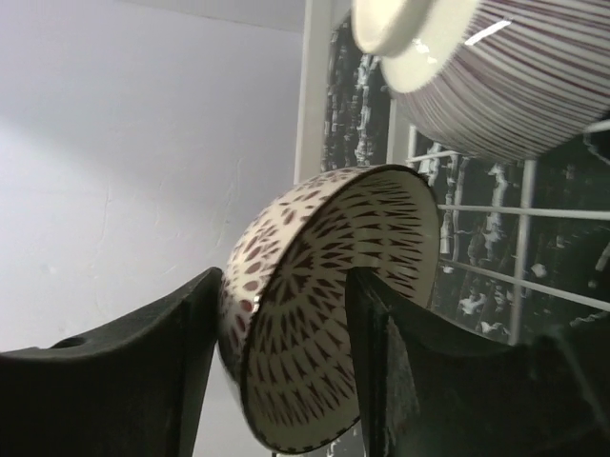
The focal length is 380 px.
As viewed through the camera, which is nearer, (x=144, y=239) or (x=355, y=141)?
(x=355, y=141)

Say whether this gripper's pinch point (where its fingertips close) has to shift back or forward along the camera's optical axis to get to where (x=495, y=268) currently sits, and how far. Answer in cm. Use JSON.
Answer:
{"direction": "forward", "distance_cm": 5.7}

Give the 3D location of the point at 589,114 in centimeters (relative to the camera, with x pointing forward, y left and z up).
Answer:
(10.3, -7.9, 3.3)

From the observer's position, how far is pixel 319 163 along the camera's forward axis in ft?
1.846

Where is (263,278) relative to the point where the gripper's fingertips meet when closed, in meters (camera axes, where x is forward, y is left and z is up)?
(-0.047, 0.003, 0.004)

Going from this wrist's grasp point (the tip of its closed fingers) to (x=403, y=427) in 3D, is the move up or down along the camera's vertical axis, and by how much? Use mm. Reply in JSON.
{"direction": "down", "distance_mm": 23}

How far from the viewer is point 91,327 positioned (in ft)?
2.128

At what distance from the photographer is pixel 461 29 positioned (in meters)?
0.102

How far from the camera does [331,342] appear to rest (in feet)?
0.564

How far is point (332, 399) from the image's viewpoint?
0.534 feet

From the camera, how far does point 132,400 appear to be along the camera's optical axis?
0.065 meters

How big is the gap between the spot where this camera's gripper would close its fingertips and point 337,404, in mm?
62

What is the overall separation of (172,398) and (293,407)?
8.1 cm

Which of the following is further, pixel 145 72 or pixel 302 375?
pixel 145 72

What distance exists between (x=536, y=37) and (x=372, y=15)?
53mm

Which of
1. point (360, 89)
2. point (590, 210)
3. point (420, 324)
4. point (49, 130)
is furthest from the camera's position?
point (49, 130)

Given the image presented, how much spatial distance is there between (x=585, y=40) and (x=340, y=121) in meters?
0.398

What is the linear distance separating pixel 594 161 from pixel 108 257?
665 mm

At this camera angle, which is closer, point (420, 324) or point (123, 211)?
point (420, 324)

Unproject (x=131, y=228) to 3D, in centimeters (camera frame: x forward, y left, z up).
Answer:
(63.2, 29.6, 0.5)

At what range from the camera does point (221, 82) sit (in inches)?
24.32

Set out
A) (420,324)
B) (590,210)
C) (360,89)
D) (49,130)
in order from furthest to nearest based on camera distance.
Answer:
(49,130)
(360,89)
(590,210)
(420,324)

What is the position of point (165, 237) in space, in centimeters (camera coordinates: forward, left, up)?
(64.8, 24.3, -1.0)

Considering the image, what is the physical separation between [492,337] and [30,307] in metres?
0.702

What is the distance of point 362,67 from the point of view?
413 mm

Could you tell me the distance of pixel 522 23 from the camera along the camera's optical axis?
0.309ft

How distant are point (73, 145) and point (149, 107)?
0.132 metres
